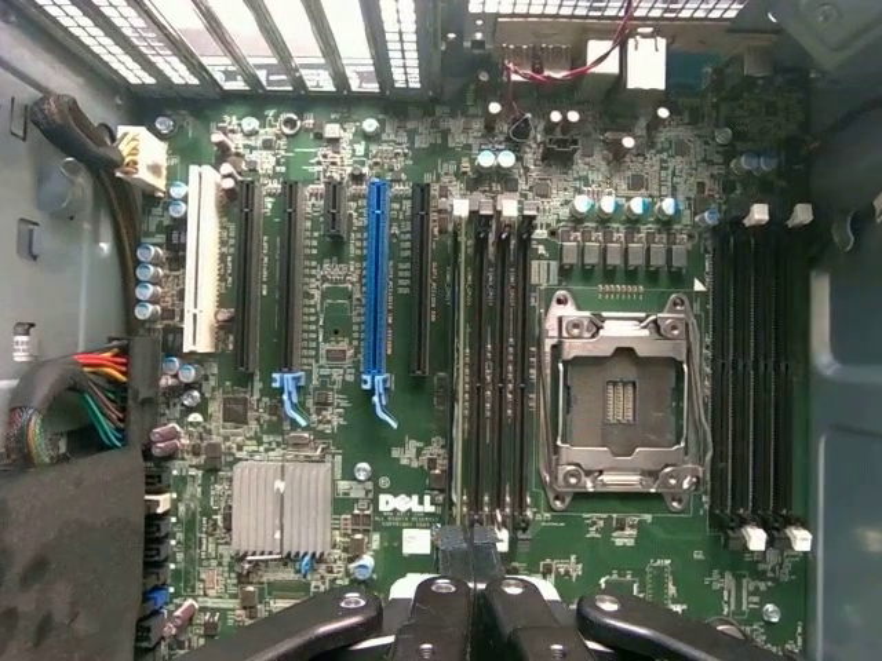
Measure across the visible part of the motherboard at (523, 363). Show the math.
Real span ≈ 30.7 cm
Opposite edges: (163, 367), (805, 361)
Apparent span = √((805 − 163)² + (367 − 361)²) = 642 px
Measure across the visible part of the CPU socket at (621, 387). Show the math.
Real span ≈ 8.4 cm
Opposite edges: (621, 313), (621, 492)
Apparent span = 492 − 313 = 179 px
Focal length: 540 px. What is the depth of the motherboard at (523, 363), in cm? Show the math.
Distance from the camera = focal length × real span ÷ apparent span = 540 × 30.7 ÷ 642 = 25.8 cm
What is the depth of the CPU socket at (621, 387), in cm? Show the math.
Distance from the camera = focal length × real span ÷ apparent span = 540 × 8.4 ÷ 179 = 25.3 cm
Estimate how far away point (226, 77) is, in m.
0.25
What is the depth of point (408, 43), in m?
0.21
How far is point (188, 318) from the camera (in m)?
0.25
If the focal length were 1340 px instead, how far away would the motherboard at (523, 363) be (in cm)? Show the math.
Distance from the camera = focal length × real span ÷ apparent span = 1340 × 30.7 ÷ 642 = 64.1 cm
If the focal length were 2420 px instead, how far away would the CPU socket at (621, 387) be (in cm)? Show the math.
Distance from the camera = focal length × real span ÷ apparent span = 2420 × 8.4 ÷ 179 = 113.6 cm
